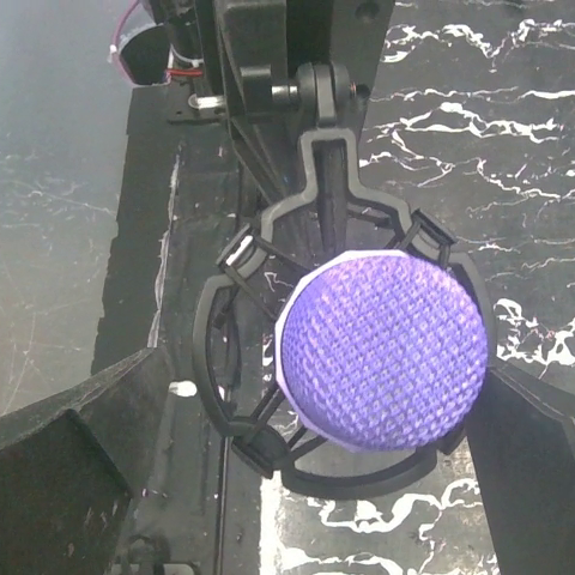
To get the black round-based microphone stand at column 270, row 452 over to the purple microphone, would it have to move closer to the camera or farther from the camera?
closer
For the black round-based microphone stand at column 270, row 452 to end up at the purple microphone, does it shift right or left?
right
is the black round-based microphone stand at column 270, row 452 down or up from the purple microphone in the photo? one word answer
down
